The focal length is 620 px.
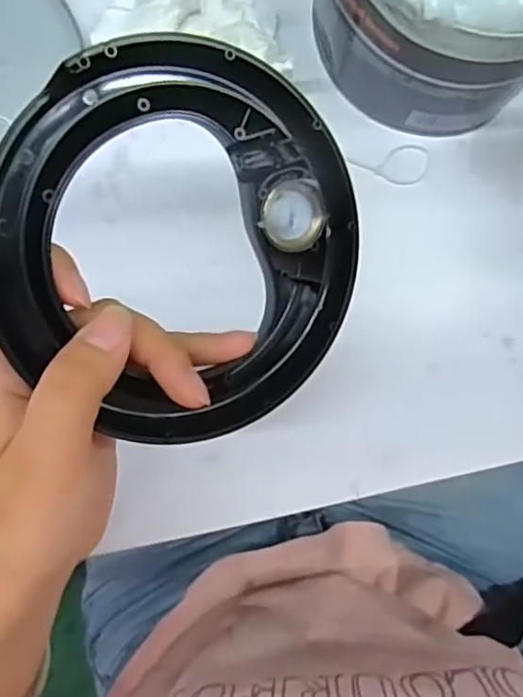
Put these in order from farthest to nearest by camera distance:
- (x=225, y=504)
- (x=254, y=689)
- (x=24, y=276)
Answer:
1. (x=225, y=504)
2. (x=254, y=689)
3. (x=24, y=276)

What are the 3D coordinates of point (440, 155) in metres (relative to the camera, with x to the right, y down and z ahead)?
(0.098, -0.106, 0.338)

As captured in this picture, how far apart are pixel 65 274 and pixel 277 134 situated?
0.088 meters

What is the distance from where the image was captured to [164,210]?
13.51 inches

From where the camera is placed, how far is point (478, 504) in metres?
0.482

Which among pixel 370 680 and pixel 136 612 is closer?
pixel 370 680

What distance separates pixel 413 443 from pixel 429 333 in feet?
0.198

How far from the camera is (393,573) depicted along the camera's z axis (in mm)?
412

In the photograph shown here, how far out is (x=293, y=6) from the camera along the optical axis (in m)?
0.336

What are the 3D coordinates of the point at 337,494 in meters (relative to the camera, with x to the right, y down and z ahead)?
(0.041, 0.079, 0.338)

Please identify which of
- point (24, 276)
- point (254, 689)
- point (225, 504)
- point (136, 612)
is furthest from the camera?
point (136, 612)

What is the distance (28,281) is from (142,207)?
0.159 metres

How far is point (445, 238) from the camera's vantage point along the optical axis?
1.111 ft

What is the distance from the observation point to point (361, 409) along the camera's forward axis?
339 mm

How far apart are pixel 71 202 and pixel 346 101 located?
15.7 cm

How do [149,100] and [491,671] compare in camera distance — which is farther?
[491,671]

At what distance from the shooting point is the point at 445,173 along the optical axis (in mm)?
339

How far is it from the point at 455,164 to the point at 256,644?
274mm

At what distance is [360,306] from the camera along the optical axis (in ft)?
1.108

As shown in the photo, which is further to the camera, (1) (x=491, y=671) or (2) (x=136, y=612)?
(2) (x=136, y=612)

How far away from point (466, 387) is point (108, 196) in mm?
218

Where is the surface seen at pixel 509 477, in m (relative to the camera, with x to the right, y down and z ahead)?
(0.194, 0.100, 0.487)

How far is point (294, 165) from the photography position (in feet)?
0.727
